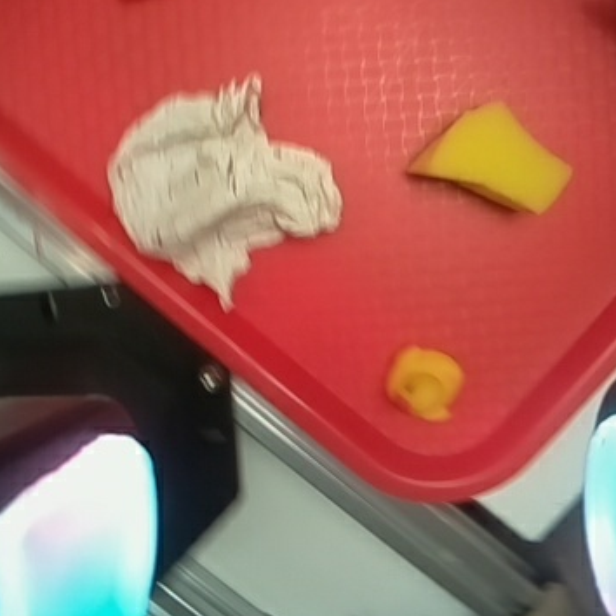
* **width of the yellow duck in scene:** 3.2 cm
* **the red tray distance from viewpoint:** 26.8 cm
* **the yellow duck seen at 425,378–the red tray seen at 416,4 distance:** 17.4 cm
